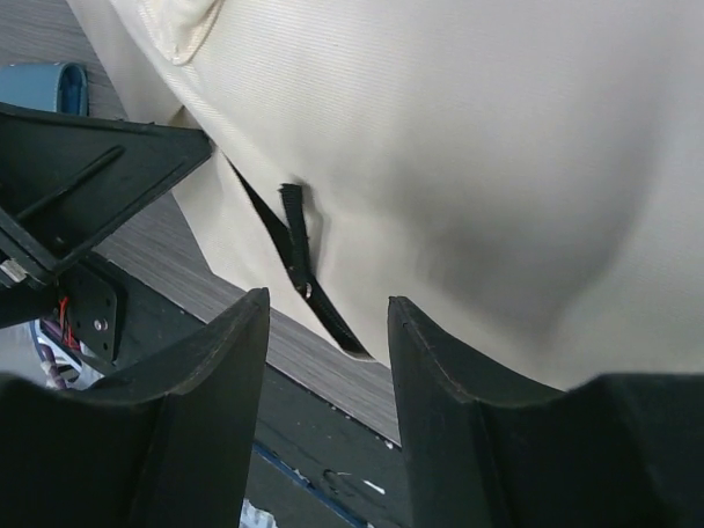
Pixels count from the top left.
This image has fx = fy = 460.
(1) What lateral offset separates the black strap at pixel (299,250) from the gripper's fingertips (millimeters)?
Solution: Left 12mm.
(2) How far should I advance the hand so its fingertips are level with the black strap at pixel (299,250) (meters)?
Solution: 0.037m.
